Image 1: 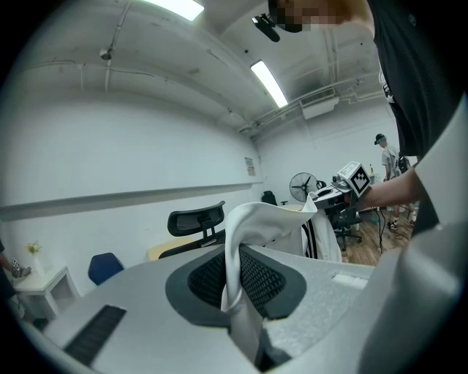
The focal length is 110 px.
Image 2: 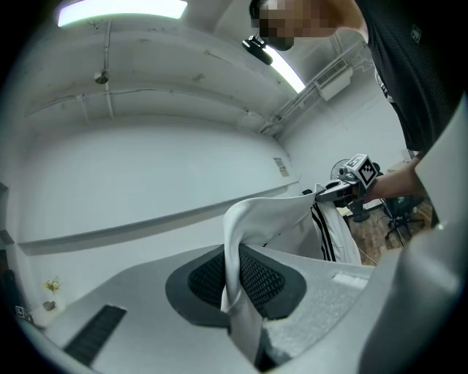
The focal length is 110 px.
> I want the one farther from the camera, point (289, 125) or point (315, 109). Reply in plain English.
point (289, 125)
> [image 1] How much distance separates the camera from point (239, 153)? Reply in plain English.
Depth: 286.6 centimetres.
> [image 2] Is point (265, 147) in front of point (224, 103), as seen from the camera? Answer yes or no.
no
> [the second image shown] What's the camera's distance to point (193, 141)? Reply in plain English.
It's roughly 155.8 centimetres from the lens.
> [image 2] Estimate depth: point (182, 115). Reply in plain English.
Approximately 164.2 centimetres.
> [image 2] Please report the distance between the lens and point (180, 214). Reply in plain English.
I'd say 121.2 centimetres.
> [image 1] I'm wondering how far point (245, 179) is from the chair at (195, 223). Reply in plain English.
Estimated: 238.2 centimetres.
